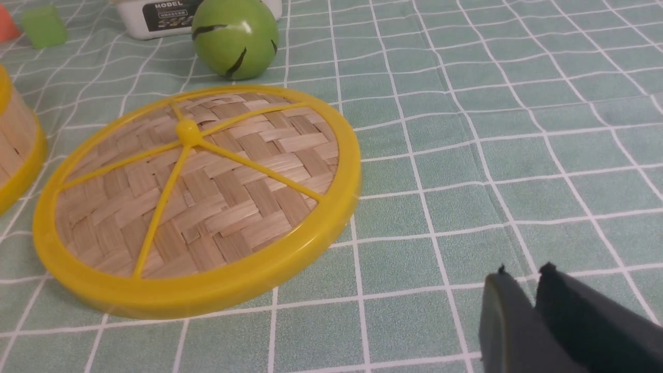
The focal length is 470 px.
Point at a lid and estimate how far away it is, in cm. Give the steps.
Location: (207, 197)
Edge pixels: (39, 255), (359, 149)
Size in the image = √((359 - 39)² + (255 - 149)²) = 337 px
Real size ≈ 21.0 cm
Depth = focal length · real size / size in the image = 470 · 21.0 / 337 = 29.3 cm
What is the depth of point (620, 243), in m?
0.262
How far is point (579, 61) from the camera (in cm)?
40.8
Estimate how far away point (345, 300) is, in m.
0.256
